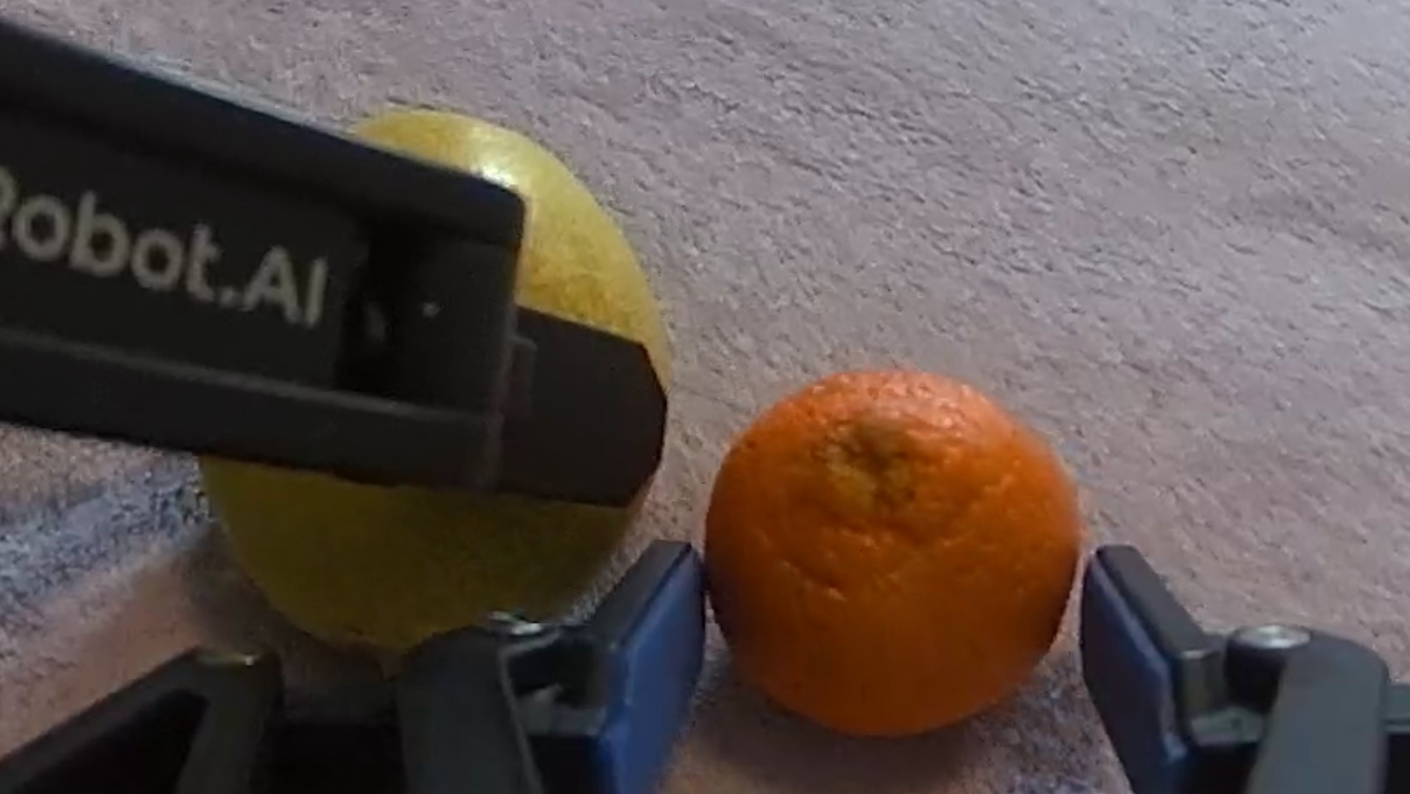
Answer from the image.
width (the orange located at (x=892, y=533)):
0.039m
